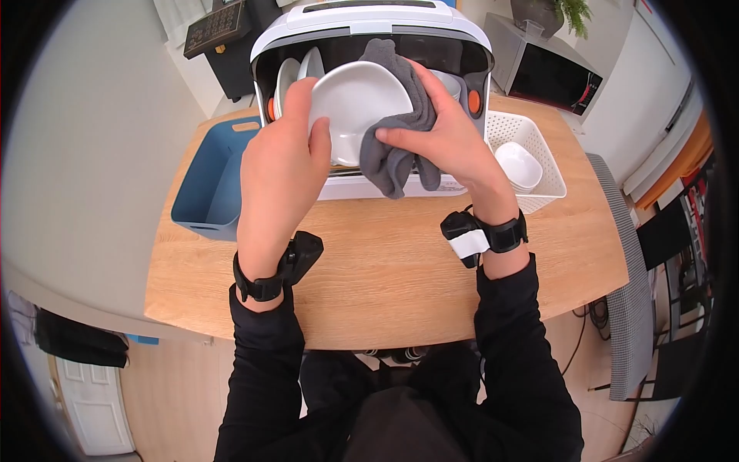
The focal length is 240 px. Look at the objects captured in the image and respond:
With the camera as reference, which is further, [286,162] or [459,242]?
[459,242]

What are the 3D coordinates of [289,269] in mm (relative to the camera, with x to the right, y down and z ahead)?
(-74, 47, 237)

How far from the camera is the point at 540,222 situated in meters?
0.370

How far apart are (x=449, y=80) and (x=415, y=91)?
284 millimetres

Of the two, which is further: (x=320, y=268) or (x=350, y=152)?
(x=320, y=268)

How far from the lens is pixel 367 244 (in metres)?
0.388

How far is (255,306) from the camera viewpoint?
8.74 inches

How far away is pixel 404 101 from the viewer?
19.3cm

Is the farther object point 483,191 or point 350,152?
point 350,152

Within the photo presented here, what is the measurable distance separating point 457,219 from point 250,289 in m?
0.217

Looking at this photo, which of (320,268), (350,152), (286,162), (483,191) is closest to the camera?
(286,162)

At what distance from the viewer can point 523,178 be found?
36.1cm

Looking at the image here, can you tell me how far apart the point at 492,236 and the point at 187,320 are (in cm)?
52.6

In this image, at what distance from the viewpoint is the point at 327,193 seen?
418 millimetres

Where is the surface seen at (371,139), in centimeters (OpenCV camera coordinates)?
(1.0, -8.3, 22.0)

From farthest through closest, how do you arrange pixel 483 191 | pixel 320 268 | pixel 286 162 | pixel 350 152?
pixel 320 268
pixel 350 152
pixel 483 191
pixel 286 162

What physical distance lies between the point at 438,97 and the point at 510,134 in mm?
348

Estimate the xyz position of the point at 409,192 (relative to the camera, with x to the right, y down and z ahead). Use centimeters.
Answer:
(8.8, -5.9, 42.2)

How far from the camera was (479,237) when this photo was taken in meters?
0.228

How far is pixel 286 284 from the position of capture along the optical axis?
262 millimetres

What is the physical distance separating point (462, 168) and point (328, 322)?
0.281 meters

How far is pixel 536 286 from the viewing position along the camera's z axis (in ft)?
0.780

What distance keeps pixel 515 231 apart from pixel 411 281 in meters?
0.189
